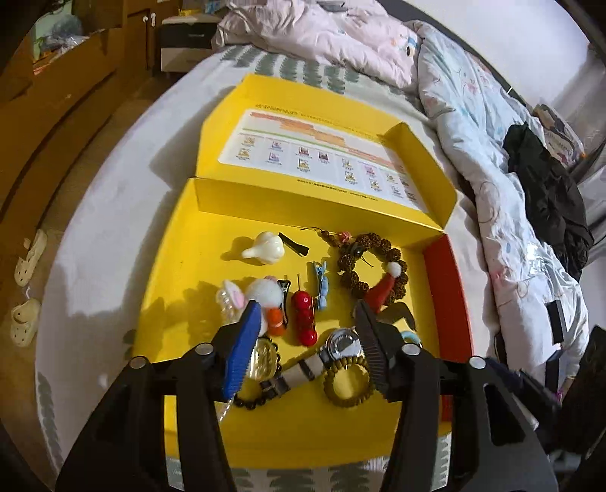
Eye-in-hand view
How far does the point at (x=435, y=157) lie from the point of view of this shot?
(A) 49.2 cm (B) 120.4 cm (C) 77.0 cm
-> (A) 49.2 cm
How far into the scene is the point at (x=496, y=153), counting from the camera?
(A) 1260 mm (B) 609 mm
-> (B) 609 mm
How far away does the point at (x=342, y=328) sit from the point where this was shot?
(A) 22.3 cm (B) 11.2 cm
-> (A) 22.3 cm
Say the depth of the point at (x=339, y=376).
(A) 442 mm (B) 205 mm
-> (B) 205 mm
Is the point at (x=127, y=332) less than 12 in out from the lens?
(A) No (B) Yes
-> (B) Yes
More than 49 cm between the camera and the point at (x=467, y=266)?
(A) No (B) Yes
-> (A) No
